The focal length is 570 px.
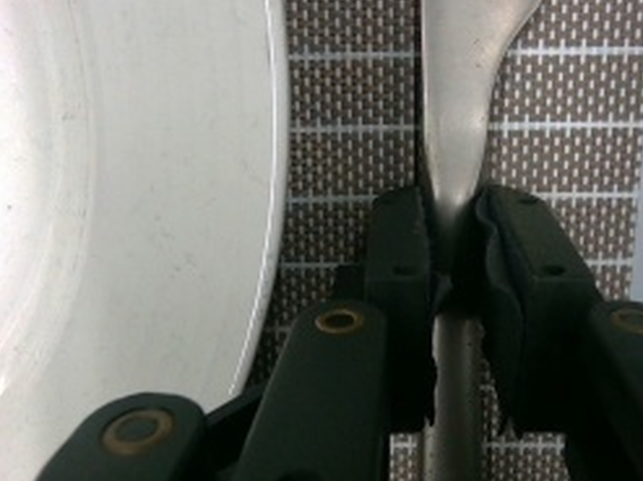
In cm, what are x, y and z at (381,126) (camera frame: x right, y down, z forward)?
(1.1, -2.1, 10.5)

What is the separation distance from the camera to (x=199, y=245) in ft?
0.295

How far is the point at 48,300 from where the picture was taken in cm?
11.1

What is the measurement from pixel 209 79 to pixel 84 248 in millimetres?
42

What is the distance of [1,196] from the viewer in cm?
11.4

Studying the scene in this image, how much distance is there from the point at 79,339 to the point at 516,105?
0.089 meters

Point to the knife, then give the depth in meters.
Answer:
[467, 68], 0.089 meters

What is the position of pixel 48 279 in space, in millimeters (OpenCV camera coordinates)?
(-49, 7, 111)

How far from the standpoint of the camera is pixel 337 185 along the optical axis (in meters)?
0.109

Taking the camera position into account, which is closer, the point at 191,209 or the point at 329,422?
the point at 329,422

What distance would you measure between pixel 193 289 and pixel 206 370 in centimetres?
1.3

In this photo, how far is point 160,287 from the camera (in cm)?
9.7

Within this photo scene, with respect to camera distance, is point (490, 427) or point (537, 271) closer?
point (537, 271)

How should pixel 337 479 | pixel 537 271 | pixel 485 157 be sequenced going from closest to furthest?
pixel 337 479 < pixel 537 271 < pixel 485 157

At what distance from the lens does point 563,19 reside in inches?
3.73

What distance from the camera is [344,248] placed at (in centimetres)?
11.1

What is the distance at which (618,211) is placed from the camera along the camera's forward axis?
99mm
